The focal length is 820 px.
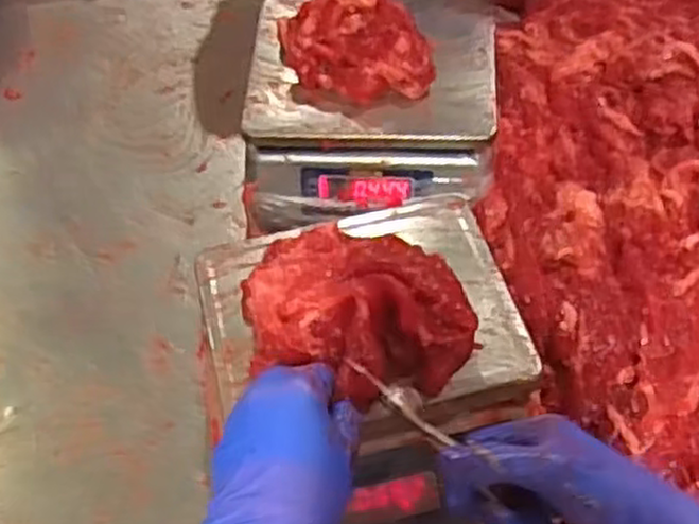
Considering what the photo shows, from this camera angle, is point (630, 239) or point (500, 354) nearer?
point (500, 354)

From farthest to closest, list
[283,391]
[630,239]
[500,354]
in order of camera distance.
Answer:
[630,239]
[500,354]
[283,391]

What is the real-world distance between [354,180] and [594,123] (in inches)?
9.82

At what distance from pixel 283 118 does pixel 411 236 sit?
0.202 metres

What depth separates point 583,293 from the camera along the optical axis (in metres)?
0.656

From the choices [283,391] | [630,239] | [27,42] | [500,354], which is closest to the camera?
[283,391]

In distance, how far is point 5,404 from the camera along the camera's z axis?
27.96 inches

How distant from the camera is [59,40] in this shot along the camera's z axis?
0.969 meters

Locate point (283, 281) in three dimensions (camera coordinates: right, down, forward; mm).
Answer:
(-42, 14, 530)

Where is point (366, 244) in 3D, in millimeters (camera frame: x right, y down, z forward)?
(11, -10, 554)

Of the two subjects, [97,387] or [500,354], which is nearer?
[500,354]

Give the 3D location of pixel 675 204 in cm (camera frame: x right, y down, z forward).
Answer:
(26.7, -4.5, 68.5)

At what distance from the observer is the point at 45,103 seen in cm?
92.0

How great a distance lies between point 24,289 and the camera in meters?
0.790

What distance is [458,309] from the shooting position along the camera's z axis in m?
0.517

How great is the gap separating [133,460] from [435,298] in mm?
303

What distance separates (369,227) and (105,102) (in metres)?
0.438

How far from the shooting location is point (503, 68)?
876 mm

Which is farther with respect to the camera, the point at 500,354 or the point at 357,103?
the point at 357,103

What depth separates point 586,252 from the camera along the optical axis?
67.9cm

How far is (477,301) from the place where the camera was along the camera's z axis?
1.833 ft

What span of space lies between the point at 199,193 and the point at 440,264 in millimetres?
374

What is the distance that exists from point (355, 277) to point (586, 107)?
42.0 centimetres
